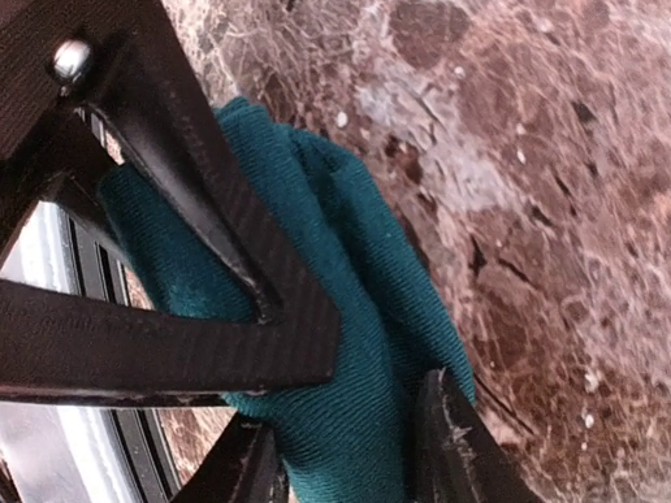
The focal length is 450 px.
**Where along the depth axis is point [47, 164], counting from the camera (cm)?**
Roughly 6.9 cm.

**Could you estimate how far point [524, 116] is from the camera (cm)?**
Roughly 7.3 cm.

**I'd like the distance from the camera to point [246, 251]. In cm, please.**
Roughly 6.6 cm.

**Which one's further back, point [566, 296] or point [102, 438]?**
Point [102, 438].

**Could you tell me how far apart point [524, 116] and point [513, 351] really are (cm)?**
Roughly 4.5 cm.

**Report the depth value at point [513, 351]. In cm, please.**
Roughly 8.1 cm.

